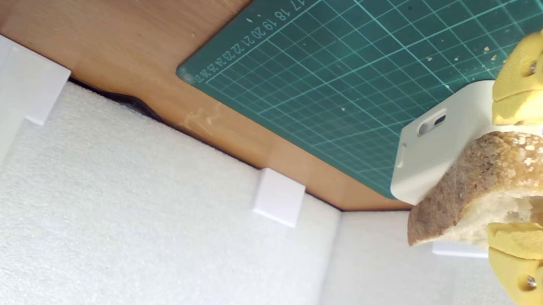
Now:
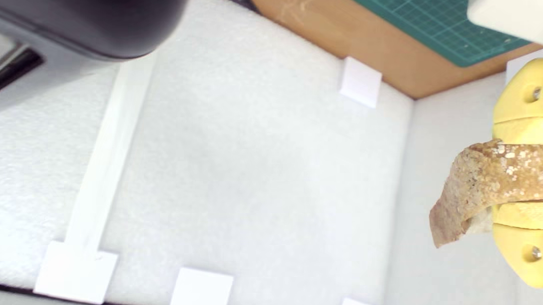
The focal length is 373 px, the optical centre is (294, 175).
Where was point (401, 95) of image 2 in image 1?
[328, 207]
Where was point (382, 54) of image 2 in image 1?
[305, 172]
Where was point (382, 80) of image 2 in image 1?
[306, 192]
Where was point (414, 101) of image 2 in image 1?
[342, 213]
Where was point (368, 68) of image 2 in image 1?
[290, 180]
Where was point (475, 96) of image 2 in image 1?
[403, 229]
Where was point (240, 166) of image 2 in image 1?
out of view
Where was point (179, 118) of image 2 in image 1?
[22, 257]
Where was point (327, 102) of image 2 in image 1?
[237, 221]
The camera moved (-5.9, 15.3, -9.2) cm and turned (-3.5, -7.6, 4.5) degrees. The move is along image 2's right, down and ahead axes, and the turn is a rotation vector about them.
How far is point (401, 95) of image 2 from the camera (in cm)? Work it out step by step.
Same point in image 1: (328, 207)
Lens distortion: small
With the camera's turn undone = (328, 207) rotated by (3.5, 7.6, -4.5) degrees = (380, 180)
Parallax in y = 180 - 95 = 85 px
Pixels from centre = 180 - 175 = 5 px
Depth = (focal length * move down - pixels from centre * move ahead) / parallax = (373 * 15.3 - 5 * (-9.2)) / 85 = (5706.9 - (-46)) / 85 = 5752.9 / 85 = 67.7 cm
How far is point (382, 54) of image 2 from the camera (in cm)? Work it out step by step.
Same point in image 1: (305, 172)
Lens distortion: small
With the camera's turn undone = (305, 172) rotated by (3.5, 7.6, -4.5) degrees = (354, 146)
Parallax in y = 146 - 54 = 92 px
Pixels from centre = 146 - 175 = -29 px
Depth = (focal length * move down - pixels from centre * move ahead) / parallax = (373 * 15.3 - (-29) * (-9.2)) / 92 = (5706.9 - 266.8) / 92 = 5440.1 / 92 = 59.1 cm
